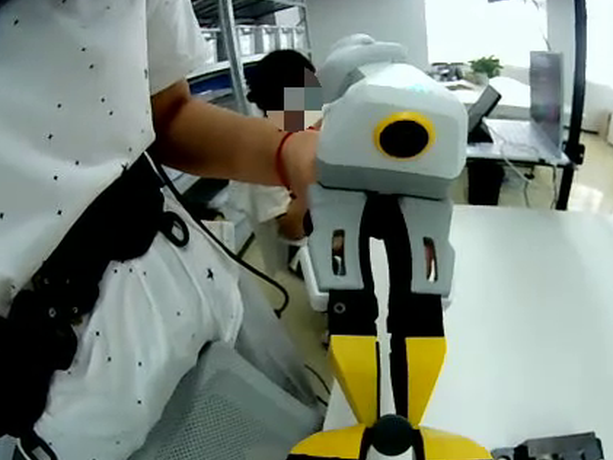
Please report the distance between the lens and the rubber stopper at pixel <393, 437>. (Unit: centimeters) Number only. 9.6
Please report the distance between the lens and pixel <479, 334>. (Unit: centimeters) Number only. 33.7
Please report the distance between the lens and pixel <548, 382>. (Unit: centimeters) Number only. 24.6
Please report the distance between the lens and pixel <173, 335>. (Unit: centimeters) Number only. 20.8
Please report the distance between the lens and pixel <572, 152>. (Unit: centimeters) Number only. 56.2
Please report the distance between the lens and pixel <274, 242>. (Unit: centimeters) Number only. 104.0
